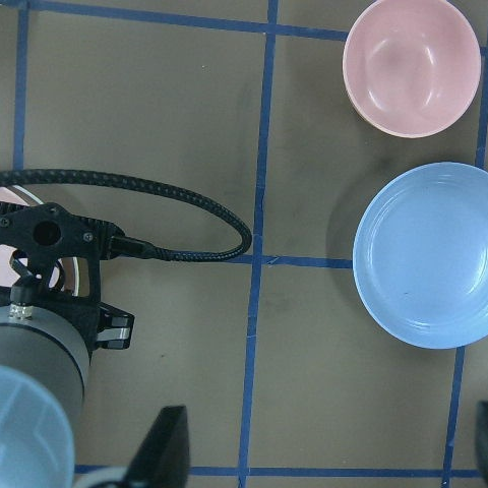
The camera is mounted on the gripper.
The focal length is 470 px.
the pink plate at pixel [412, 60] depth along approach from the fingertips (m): 0.362
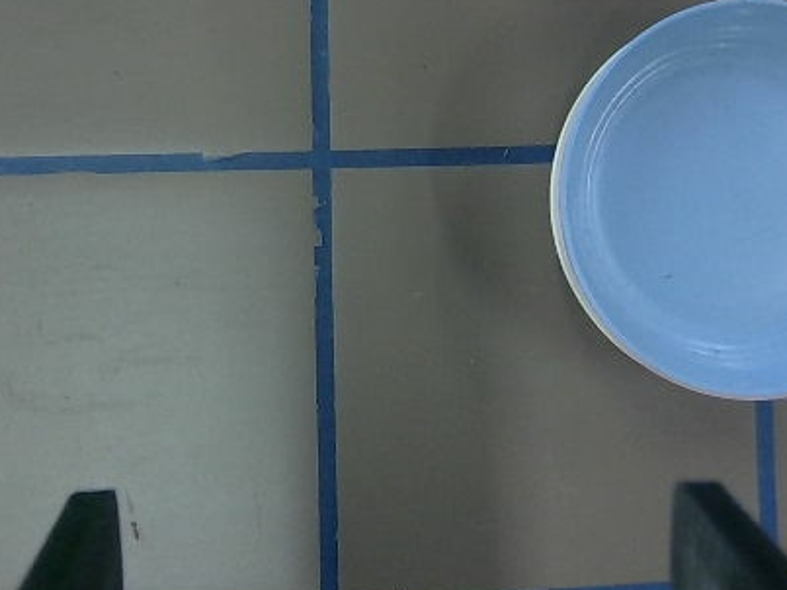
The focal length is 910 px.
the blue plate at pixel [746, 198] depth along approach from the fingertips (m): 0.341
